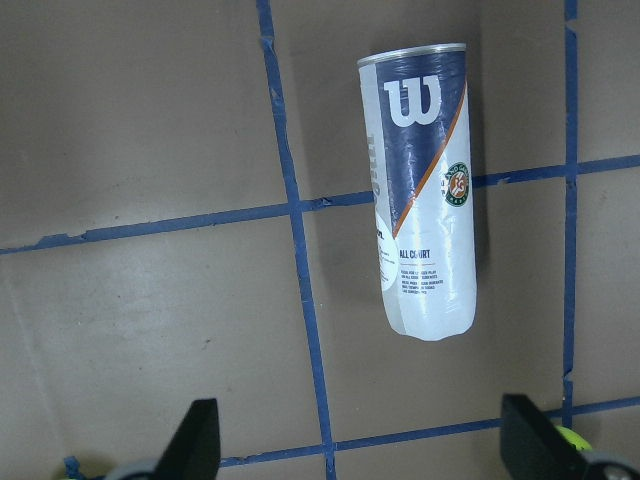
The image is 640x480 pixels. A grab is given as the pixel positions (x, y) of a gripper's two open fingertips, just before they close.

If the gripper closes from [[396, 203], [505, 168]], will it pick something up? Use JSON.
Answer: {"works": false, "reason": "finger_hits_object"}

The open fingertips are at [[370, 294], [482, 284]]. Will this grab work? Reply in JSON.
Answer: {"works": false, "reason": "off_balance"}

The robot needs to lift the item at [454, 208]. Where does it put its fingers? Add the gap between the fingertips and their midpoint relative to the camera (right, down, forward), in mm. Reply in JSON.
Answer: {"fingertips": [[360, 206], [479, 190]], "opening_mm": 90, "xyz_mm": [73, -31, 349]}

